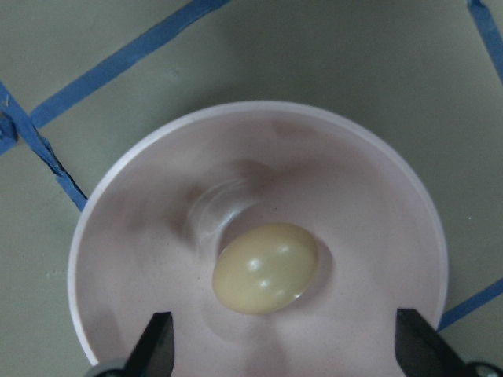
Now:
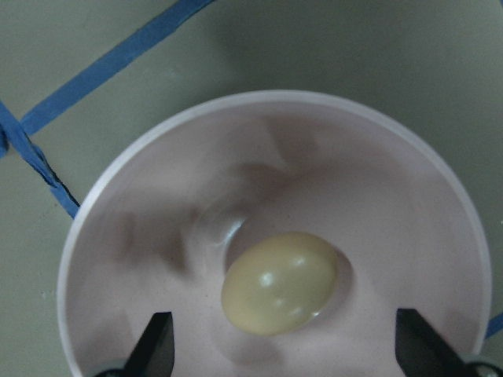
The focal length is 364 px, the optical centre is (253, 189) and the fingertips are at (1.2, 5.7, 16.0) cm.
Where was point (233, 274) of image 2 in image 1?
[224, 259]
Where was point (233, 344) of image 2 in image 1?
[222, 322]
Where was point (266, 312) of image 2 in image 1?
[251, 294]
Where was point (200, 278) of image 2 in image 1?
[194, 262]
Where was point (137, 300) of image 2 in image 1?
[135, 279]
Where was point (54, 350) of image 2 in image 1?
[56, 325]
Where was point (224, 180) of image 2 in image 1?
[217, 174]
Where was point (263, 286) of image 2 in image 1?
[250, 270]
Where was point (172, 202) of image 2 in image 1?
[170, 193]
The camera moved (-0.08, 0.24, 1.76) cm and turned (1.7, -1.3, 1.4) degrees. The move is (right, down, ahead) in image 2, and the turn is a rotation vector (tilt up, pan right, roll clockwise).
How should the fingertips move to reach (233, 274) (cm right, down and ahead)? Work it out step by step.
Match in image 1: (224, 259)
Lens distortion: small
Corrected for the turn = (224, 259) rotated by (-1.7, 1.3, -1.4) degrees = (234, 271)
Disparity in y = 271 - 274 = -3 px, too small to triangulate
Depth ≈ 16.8 cm
Right of the camera = (x - centre x) * depth / focal length = (233 - 253) * 16.8 / 364 = -0.9 cm
Down from the camera = (y - centre y) * depth / focal length = (274 - 189) * 16.8 / 364 = 3.9 cm
Offset = (right, down, depth) - fingertips = (-0.9, 3.9, 16.8) - (1.2, 5.7, 16.0) = (-2.1, -1.8, 0.8) cm
Between the fingers? maybe
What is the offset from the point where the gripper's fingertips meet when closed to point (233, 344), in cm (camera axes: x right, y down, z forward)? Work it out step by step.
Match in image 1: (222, 322)
Lens distortion: small
Corrected for the turn = (222, 322) rotated by (-1.7, 1.3, -1.4) degrees = (233, 335)
Disparity in y = 335 - 344 = -9 px, too small to triangulate
Depth ≈ 19.0 cm
Right of the camera = (x - centre x) * depth / focal length = (233 - 253) * 19.0 / 364 = -1.0 cm
Down from the camera = (y - centre y) * depth / focal length = (344 - 189) * 19.0 / 364 = 8.1 cm
Offset = (right, down, depth) - fingertips = (-1.0, 8.1, 19.0) - (1.2, 5.7, 16.0) = (-2.2, 2.4, 3.0) cm
Between the fingers? no
